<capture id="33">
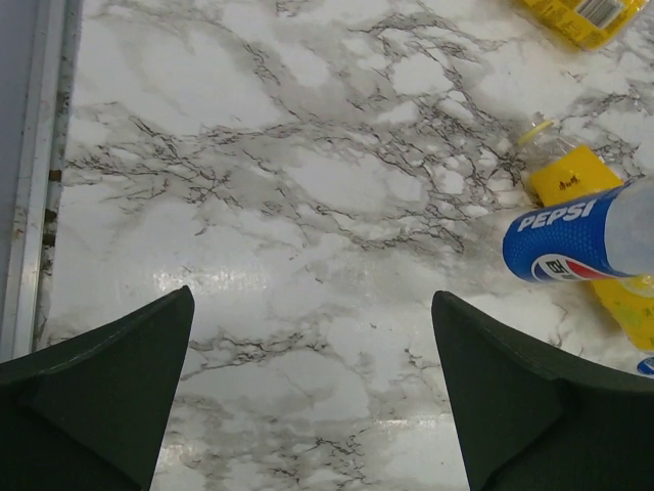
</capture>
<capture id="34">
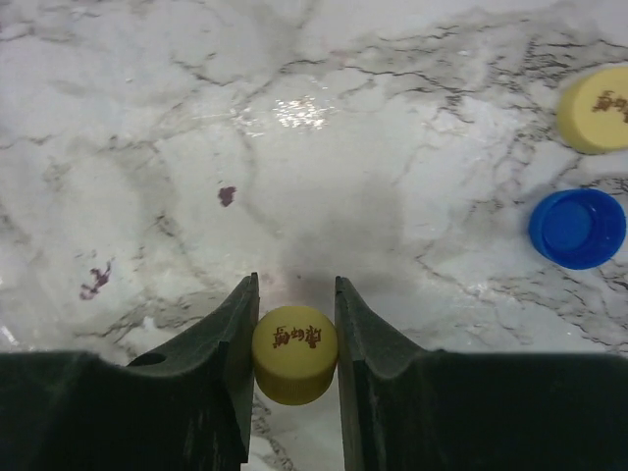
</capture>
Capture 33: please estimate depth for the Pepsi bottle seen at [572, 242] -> 23.9 cm
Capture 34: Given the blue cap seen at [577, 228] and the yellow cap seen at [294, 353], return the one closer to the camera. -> the yellow cap
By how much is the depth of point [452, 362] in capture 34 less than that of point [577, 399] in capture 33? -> 3.1 cm
